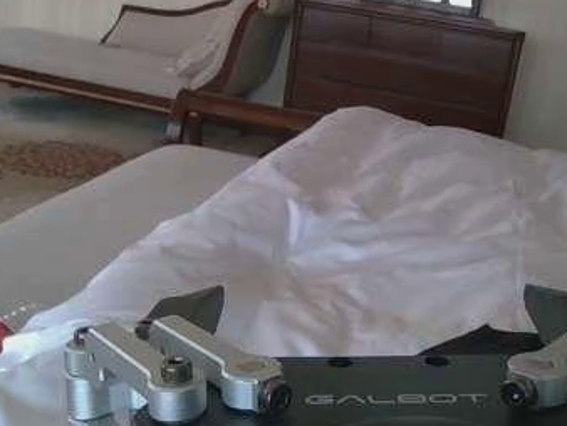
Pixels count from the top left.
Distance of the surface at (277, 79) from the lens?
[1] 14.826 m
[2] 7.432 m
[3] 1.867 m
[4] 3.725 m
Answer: 4
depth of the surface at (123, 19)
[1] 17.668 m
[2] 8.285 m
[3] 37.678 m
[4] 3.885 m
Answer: 4
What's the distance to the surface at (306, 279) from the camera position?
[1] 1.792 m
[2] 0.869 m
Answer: 2
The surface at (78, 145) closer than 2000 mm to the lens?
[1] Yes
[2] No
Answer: 2
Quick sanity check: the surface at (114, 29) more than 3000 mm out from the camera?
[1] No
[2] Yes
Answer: 2
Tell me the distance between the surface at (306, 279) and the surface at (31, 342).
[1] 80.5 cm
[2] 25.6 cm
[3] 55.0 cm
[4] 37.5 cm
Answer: 4
